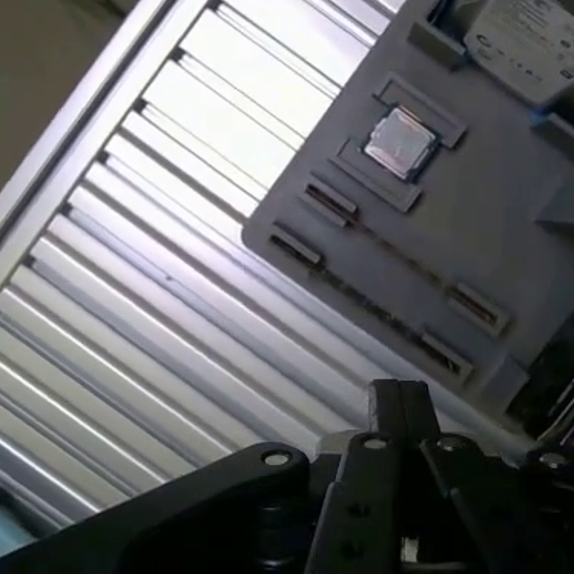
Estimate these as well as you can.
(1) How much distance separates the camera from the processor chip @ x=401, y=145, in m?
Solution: 0.359m
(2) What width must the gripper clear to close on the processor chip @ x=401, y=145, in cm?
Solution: 3.5cm
